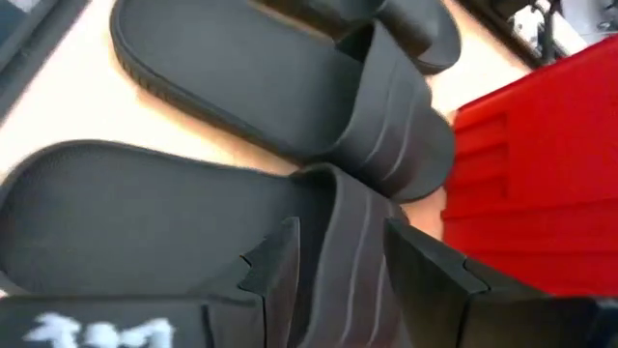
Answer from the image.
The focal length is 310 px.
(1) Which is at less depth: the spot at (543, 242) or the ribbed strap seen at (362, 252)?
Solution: The ribbed strap seen at (362, 252)
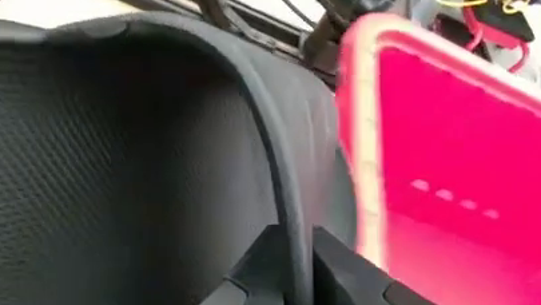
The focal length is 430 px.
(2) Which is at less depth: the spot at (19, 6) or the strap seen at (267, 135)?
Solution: The strap seen at (267, 135)
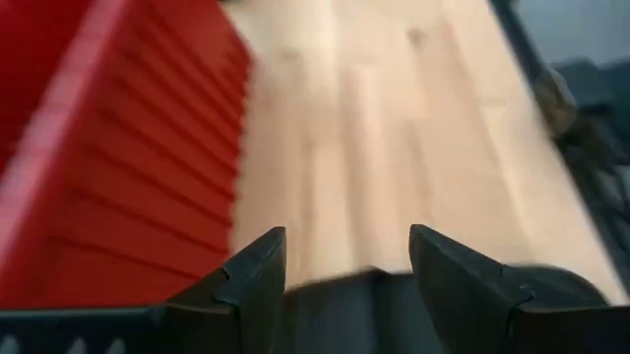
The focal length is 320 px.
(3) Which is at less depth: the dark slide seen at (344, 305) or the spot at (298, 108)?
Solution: The dark slide seen at (344, 305)
